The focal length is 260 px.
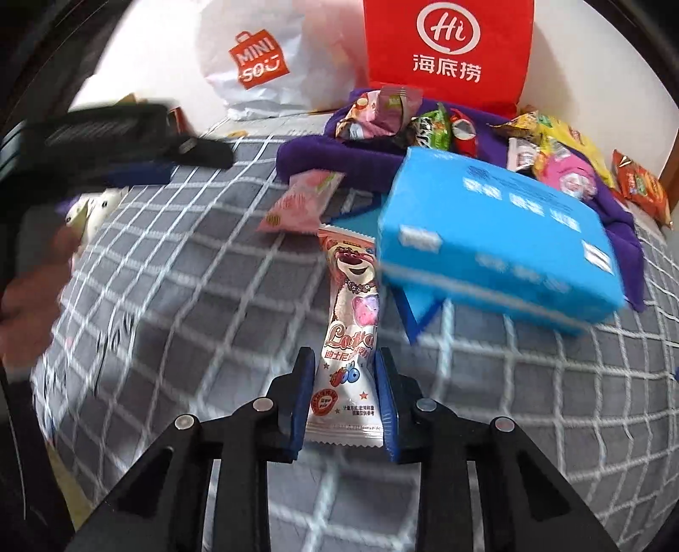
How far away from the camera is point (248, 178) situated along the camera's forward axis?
235 mm

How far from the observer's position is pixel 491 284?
0.402ft

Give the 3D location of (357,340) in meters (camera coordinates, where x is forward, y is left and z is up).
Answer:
(0.109, -0.006, -0.021)

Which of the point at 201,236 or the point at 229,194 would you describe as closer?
the point at 201,236

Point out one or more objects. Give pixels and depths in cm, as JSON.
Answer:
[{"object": "grey checked bed cover", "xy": [190, 298], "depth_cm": 16.5}, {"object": "blue tissue box", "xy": [497, 237], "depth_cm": 10.8}, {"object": "long pink bear snack pack", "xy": [352, 328], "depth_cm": 11.3}, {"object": "purple cloth", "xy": [306, 148], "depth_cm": 19.7}, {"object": "pink square snack pack", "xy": [301, 200], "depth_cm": 18.3}]

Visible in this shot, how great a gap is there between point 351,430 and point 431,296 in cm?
9.6

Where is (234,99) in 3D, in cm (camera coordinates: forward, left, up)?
(32.6, 18.4, 31.8)

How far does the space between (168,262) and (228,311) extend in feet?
0.29

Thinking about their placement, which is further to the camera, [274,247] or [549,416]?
[274,247]

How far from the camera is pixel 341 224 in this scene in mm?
193

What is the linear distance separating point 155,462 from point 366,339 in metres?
0.09

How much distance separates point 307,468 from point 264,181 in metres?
0.24

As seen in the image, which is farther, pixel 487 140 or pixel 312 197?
pixel 487 140

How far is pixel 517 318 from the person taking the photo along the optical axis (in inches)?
5.46

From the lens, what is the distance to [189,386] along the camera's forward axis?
129mm

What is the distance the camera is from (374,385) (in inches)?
3.84

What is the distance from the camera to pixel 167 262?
18.6 cm

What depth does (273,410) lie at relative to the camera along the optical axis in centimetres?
7.4
